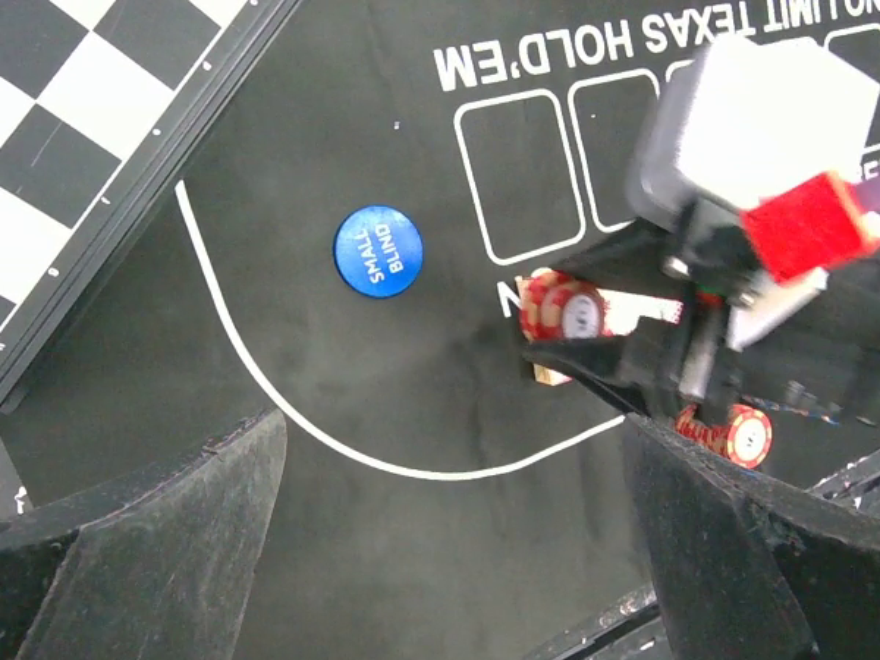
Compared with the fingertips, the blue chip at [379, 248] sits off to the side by 4.2cm to the left.
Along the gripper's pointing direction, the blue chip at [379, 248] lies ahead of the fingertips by 16.5cm.
